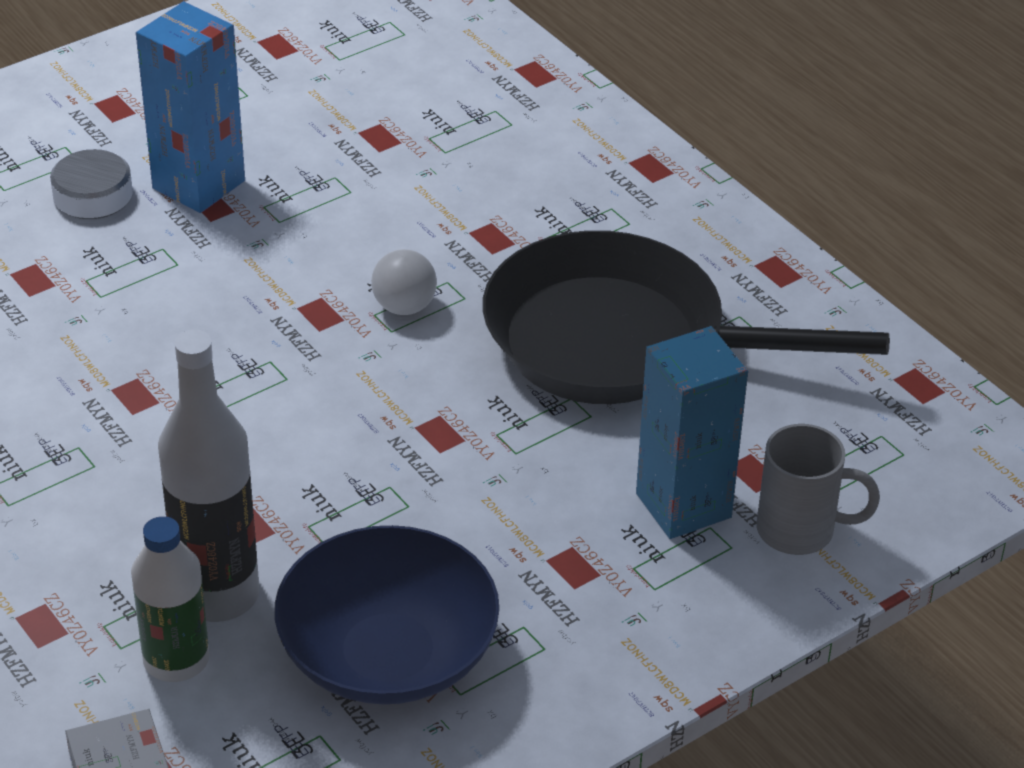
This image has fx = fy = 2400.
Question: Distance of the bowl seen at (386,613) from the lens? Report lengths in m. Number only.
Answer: 2.15

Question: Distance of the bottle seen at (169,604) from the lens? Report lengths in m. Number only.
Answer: 2.02

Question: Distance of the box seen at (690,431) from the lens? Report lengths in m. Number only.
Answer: 2.14

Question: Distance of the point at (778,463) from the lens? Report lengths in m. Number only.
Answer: 2.22

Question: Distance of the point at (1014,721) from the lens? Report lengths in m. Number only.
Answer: 3.19

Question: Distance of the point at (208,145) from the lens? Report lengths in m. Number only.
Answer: 2.53

